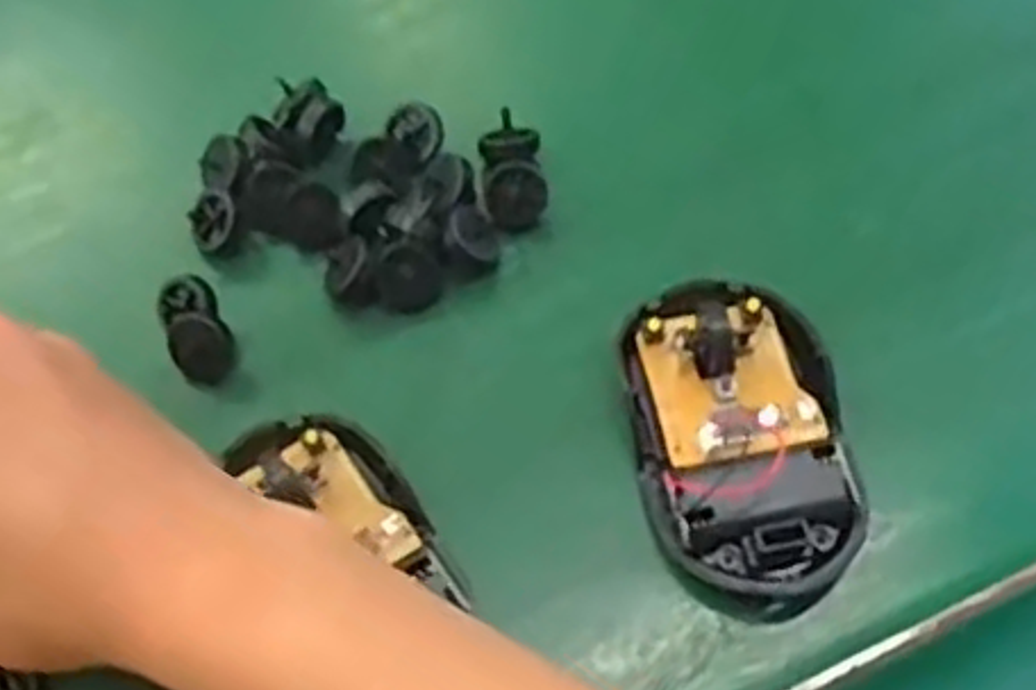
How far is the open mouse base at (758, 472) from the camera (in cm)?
36.5
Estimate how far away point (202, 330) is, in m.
0.38
